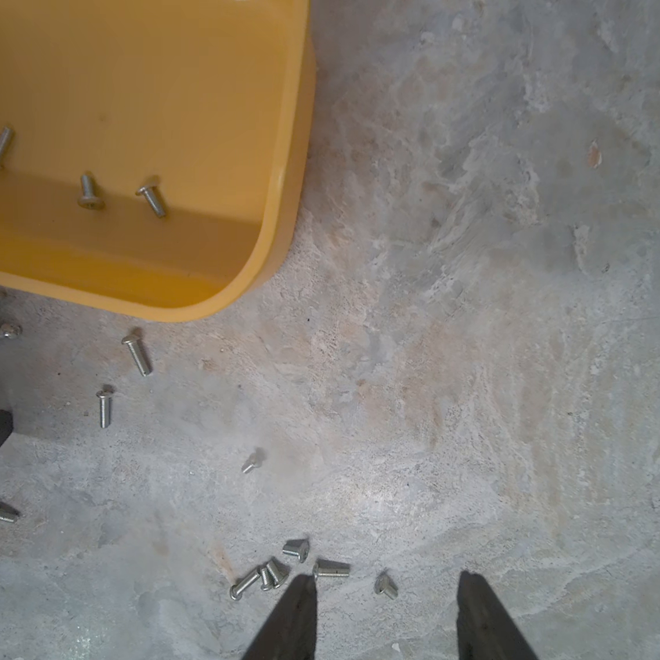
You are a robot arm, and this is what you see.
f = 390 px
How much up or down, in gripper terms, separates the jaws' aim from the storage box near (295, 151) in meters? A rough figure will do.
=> 0.09 up
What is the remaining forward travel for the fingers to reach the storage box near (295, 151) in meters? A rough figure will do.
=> 0.13
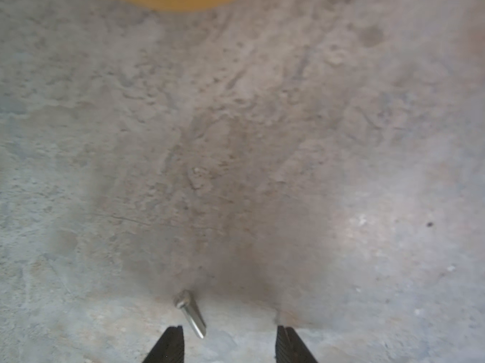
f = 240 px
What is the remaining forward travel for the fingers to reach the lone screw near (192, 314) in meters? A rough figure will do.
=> 0.01
